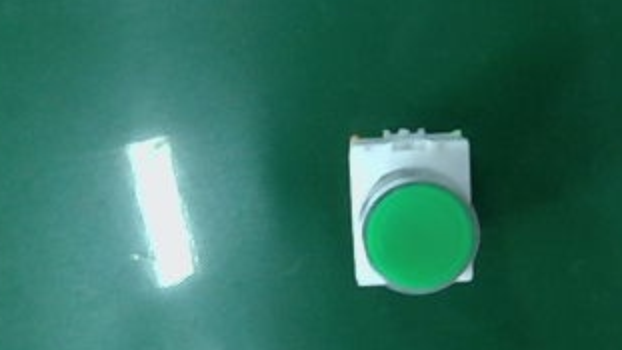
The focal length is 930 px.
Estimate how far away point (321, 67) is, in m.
0.26
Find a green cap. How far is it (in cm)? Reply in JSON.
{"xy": [419, 229], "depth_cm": 21.7}
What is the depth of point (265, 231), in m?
0.27
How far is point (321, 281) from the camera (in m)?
0.27
